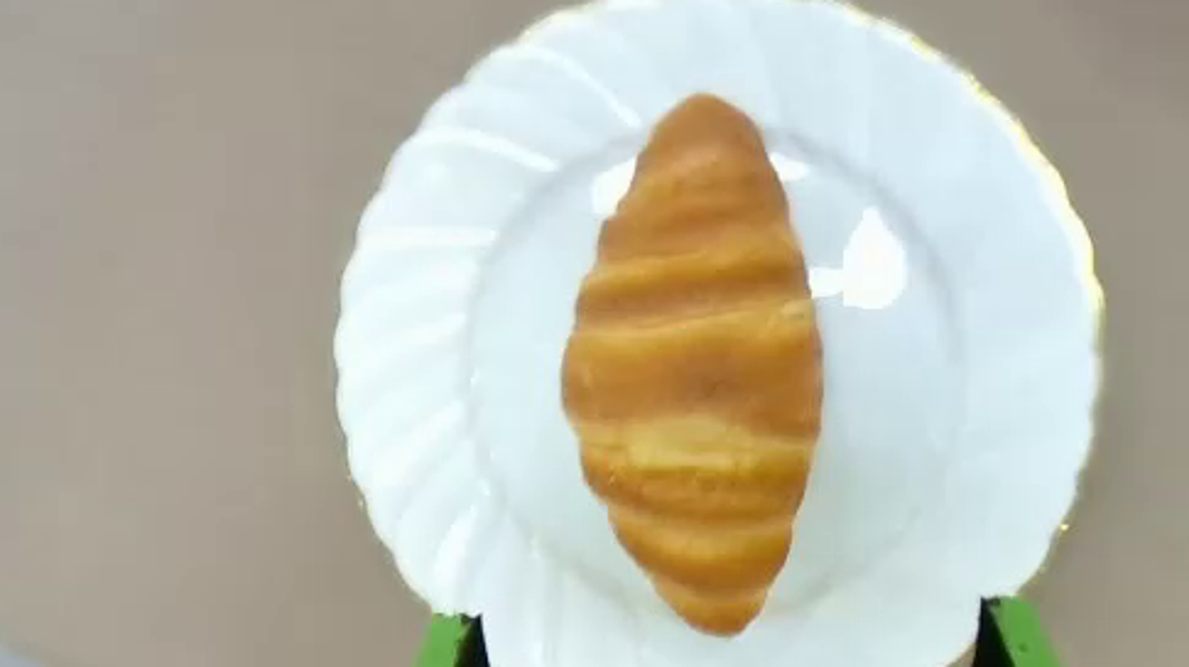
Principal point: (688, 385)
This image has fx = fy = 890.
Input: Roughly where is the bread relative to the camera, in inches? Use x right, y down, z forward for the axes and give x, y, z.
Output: 0.1, -0.3, 8.4
